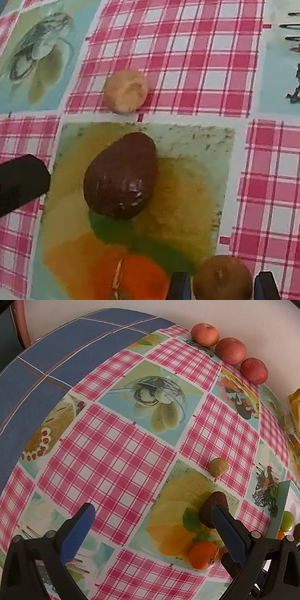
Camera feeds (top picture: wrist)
(1) Is the spot at (12, 135) more remote from the camera than the spot at (97, 218)?
(1) Yes
(2) No
Solution: 1
(2) Is the spot at (184, 204) more remote from the camera than the spot at (111, 271)?
(1) Yes
(2) No
Solution: 1
(3) Is the spot at (255, 272) more remote from the camera than the spot at (236, 165)?
(1) No
(2) Yes
Solution: 1
(4) If I'm looking through this camera, how far away is the spot at (138, 226)?
(1) 162 mm
(2) 100 mm
(3) 428 mm
(4) 263 mm
Solution: 1
(5) How far apart are the spot at (12, 135) and the spot at (111, 271) in real space, point to point?
(1) 71 mm
(2) 151 mm
Solution: 2
(6) Kindly provide the distance between the spot at (184, 204) and the spot at (236, 165).
(1) 32 mm
(2) 64 mm
(3) 16 mm
(4) 128 mm
Solution: 1
